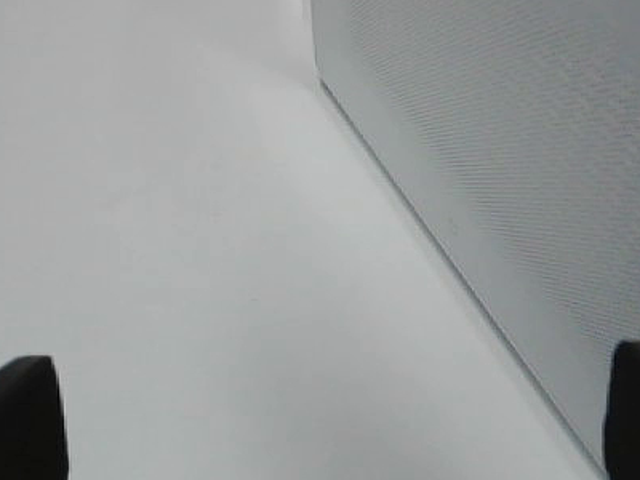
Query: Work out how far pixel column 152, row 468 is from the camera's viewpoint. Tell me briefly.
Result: I'd estimate 0.38m.
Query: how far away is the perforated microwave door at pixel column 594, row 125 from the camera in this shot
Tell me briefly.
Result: 0.26m, roughly.
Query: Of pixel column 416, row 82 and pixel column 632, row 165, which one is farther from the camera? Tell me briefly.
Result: Pixel column 416, row 82 lies farther out.
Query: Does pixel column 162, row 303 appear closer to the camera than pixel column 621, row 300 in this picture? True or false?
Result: False.
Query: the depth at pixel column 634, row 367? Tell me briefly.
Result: It's roughly 0.11m from the lens.
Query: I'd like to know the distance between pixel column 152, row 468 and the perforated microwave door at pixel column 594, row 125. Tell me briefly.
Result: They're about 0.25m apart.
